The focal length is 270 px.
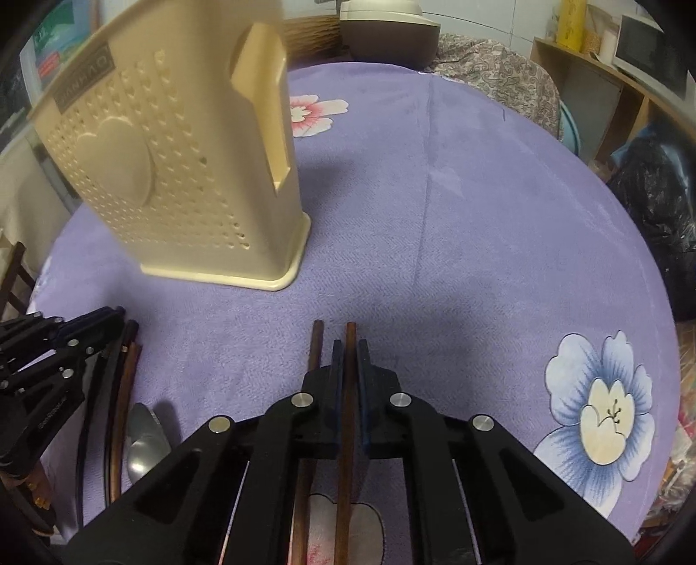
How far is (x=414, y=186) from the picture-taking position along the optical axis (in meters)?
0.19

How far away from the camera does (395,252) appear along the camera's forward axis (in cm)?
16.1

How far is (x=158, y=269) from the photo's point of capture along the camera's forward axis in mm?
157

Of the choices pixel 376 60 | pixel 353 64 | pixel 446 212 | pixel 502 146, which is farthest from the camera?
pixel 376 60

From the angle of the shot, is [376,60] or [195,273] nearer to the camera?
[195,273]

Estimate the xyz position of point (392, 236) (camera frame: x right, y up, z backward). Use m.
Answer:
(0.027, 0.028, -0.167)

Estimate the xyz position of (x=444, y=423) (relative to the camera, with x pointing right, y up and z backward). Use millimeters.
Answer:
(26, -38, -61)

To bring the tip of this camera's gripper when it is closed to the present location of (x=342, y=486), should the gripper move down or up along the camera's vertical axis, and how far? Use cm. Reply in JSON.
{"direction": "down", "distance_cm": 5.5}

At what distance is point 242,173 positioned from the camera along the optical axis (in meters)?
0.09

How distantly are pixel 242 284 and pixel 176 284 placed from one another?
0.178 ft

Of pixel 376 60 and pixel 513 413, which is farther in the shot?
pixel 376 60

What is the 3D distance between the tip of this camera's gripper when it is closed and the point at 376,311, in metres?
0.03

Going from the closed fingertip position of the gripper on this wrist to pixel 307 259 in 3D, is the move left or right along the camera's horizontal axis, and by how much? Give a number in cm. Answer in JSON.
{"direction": "left", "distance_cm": 2.6}

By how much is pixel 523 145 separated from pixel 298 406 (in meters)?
0.34

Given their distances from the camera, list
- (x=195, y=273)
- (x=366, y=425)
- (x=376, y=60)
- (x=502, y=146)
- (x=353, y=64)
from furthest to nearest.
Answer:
(x=376, y=60)
(x=353, y=64)
(x=502, y=146)
(x=195, y=273)
(x=366, y=425)

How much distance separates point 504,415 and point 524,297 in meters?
0.07

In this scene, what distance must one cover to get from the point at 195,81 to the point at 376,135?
0.722ft

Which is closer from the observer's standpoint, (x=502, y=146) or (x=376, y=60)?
(x=502, y=146)

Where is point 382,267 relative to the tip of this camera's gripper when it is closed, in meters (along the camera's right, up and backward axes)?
(0.018, 0.044, -0.026)

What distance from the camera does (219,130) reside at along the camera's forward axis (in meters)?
0.07

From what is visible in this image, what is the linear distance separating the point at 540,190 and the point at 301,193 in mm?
215

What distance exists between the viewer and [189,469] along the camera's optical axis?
0.04 m

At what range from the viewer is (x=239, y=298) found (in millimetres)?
148

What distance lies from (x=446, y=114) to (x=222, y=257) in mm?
302

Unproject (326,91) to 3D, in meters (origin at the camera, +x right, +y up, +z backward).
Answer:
(-0.033, 0.276, -0.320)

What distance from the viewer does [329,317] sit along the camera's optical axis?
0.459 feet

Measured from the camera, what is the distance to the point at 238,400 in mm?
117
